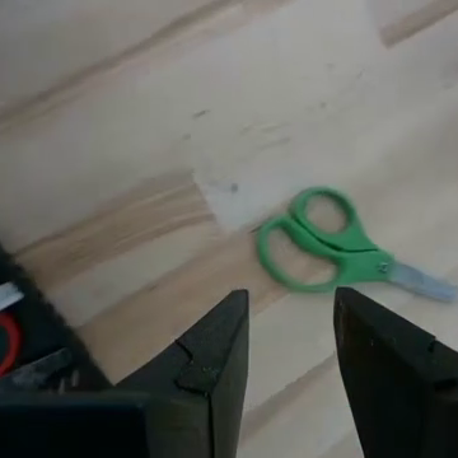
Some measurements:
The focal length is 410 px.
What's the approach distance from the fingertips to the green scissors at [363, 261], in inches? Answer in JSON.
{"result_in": 4.3}
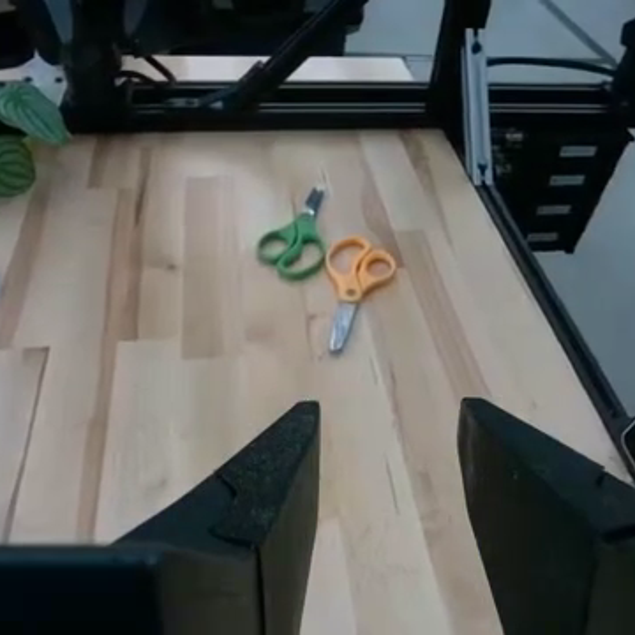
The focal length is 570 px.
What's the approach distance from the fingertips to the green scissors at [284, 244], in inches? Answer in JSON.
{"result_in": 14.7}
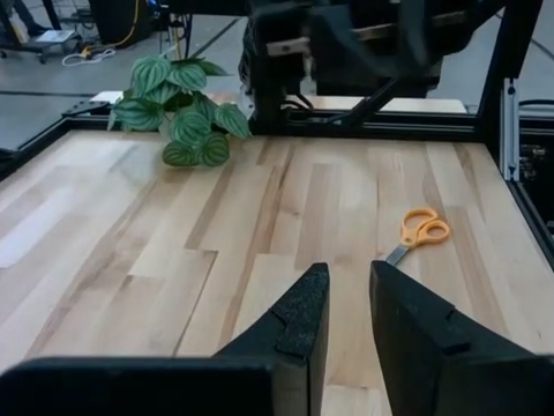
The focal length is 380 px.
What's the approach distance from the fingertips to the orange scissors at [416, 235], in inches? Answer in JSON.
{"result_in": 11.8}
